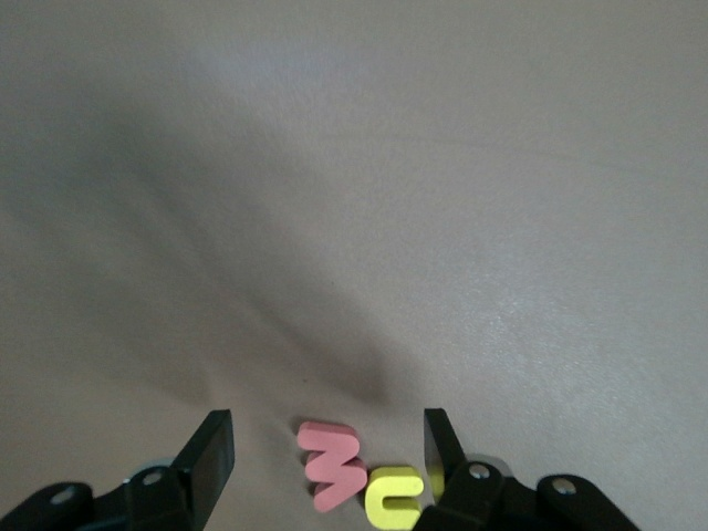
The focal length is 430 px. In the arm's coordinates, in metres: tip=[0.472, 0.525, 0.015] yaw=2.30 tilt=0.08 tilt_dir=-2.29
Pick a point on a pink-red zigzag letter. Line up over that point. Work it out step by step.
Pink-red zigzag letter: pixel (333, 467)
Spot straight below the gripper: (331, 406)
Error right in the picture: about 0.001 m
Error up in the picture: about -0.023 m
Picture right, in the arm's axes = (cos(yaw), sin(yaw)) = (cos(2.30), sin(2.30)) = (-0.666, 0.746)
Picture up, in the arm's axes = (-sin(yaw), cos(yaw)) = (-0.746, -0.666)
Move = error right * picture right + error up * picture up = 0.001 * (-0.666, 0.746) + (-0.023) * (-0.746, -0.666) = (0.016, 0.016) m
Goal = tip + move = (0.472, 0.525) + (0.016, 0.016) = (0.488, 0.541) m
Distance to move = sqrt(0.016^2 + 0.016^2) = 0.023 m
Lined up already (within 0.02 m)? 0.023 >= 0.02, so no
